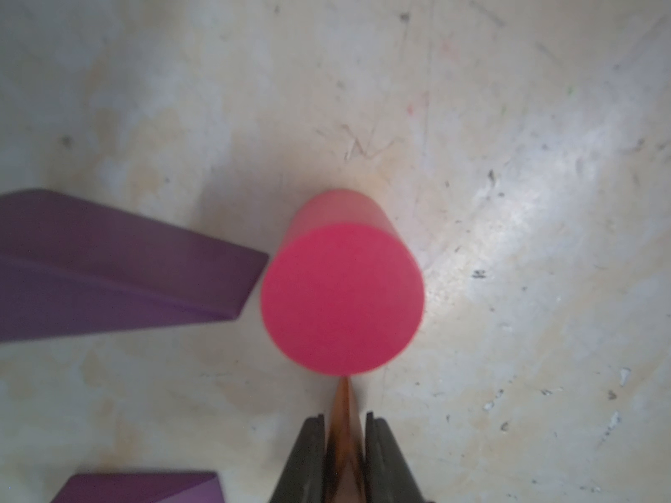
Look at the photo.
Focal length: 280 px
closer: the pink cylinder at 341,296 or the red-brown wedge at 344,435 ... the pink cylinder
viewer distance to the surface at 650,138 ... 3 inches
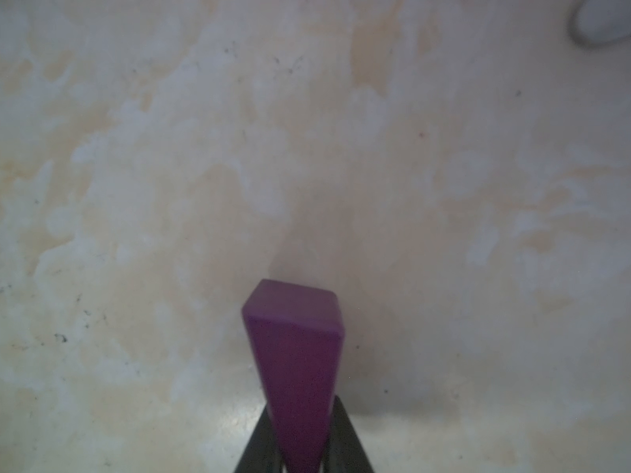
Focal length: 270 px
viewer distance to the surface at 341,421 ... 3 inches
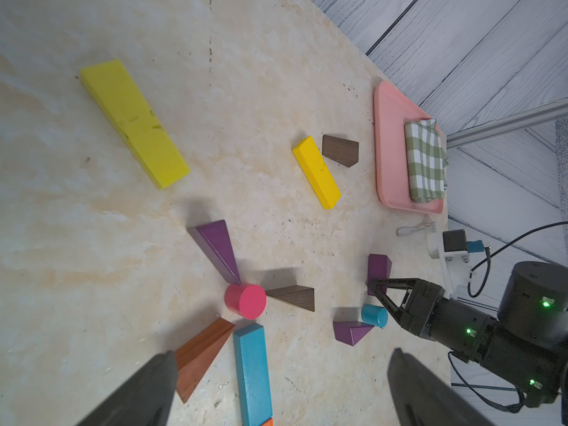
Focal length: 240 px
viewer distance to the surface at 453,113 ... 25 inches
